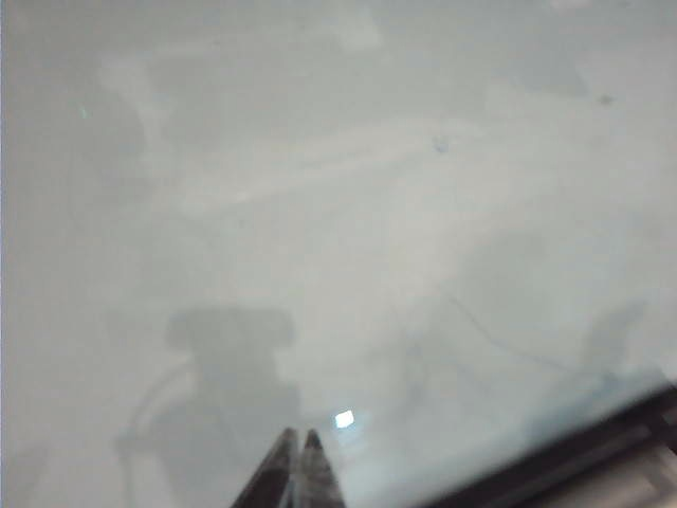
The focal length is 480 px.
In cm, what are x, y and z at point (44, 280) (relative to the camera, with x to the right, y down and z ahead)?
(-17.9, 1.5, 28.6)

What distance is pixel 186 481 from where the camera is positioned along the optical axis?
405 millimetres

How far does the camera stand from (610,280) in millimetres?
500

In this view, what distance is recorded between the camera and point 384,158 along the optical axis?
333 millimetres

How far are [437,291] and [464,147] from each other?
126 mm

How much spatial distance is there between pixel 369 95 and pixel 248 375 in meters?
0.228

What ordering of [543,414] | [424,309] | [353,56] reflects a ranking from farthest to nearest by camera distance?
[543,414] > [424,309] > [353,56]

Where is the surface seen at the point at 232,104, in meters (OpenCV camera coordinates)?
(-0.067, -0.087, 0.279)

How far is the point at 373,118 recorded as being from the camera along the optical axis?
1.037 feet

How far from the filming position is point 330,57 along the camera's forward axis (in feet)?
0.941

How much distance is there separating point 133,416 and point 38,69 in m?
0.242

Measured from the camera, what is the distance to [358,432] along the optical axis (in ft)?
1.512

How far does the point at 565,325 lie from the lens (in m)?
0.507

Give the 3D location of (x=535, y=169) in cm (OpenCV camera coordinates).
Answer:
(15.3, -6.9, 39.1)

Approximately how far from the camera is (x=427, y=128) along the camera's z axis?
0.335 m

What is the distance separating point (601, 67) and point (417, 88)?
157mm

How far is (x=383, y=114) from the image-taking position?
0.318 metres

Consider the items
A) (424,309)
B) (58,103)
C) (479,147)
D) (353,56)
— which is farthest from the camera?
(424,309)

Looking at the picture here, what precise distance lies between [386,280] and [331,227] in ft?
0.240

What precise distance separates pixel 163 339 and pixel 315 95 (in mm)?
195

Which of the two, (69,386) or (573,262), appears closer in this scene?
(69,386)

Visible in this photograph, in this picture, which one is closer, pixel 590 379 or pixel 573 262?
pixel 573 262

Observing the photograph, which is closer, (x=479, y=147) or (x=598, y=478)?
(x=479, y=147)
